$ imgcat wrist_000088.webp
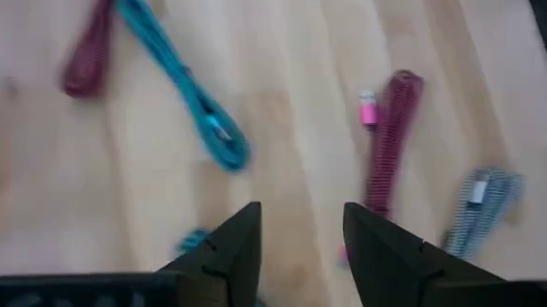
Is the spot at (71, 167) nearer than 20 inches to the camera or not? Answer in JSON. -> {"answer": true}
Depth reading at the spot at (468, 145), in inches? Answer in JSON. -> {"answer_in": 10.0}
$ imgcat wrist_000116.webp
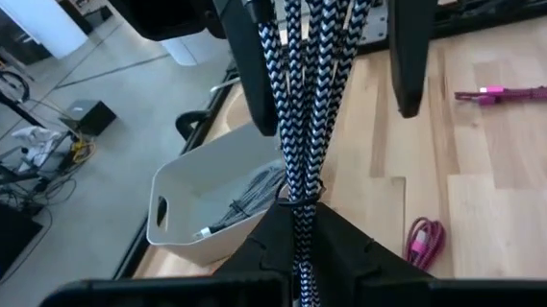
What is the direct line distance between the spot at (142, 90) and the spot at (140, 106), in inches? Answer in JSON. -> {"answer_in": 13.6}
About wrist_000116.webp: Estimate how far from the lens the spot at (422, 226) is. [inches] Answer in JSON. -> {"answer_in": 12.1}
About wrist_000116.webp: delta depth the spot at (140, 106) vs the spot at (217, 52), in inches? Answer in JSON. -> {"answer_in": 107.9}
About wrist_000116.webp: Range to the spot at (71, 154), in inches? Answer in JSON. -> {"answer_in": 116.3}
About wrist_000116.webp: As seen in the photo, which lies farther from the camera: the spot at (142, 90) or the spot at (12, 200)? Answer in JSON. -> {"answer": "spot at (142, 90)"}
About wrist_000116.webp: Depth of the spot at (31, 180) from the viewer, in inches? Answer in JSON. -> {"answer_in": 110.3}
